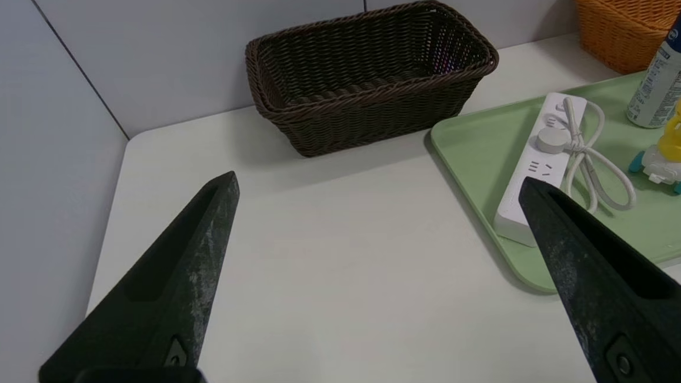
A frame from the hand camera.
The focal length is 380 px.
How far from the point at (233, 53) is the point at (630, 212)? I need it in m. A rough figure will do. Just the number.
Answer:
0.54
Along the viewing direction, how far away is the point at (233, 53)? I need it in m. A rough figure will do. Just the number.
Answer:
0.56
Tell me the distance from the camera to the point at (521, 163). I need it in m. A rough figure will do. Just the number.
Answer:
0.41
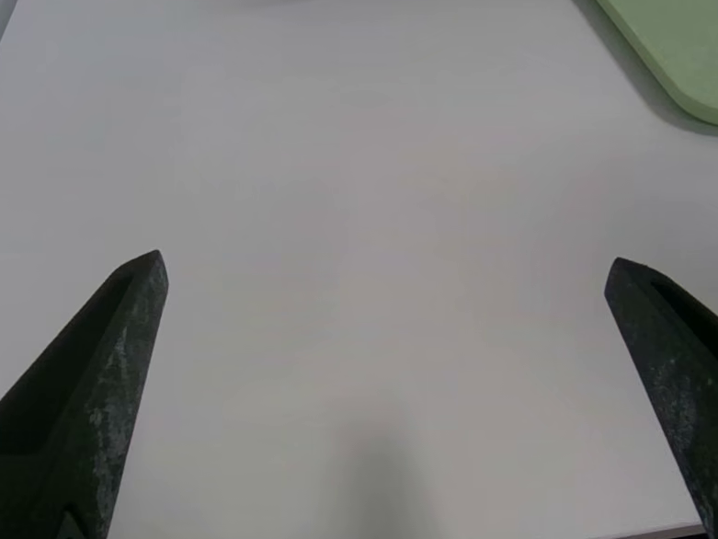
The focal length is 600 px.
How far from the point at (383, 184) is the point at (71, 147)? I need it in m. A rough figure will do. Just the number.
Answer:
0.20
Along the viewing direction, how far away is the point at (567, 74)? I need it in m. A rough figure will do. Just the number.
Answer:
0.35
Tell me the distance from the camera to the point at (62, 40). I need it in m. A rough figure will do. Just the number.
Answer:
0.45
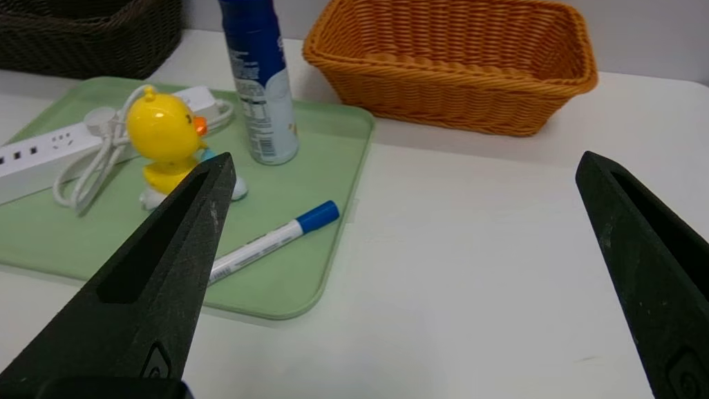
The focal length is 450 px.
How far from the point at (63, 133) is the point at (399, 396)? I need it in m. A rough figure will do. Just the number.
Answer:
0.41
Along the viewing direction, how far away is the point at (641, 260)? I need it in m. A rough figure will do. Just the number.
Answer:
0.09
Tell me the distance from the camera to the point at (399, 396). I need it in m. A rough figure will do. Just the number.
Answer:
0.30
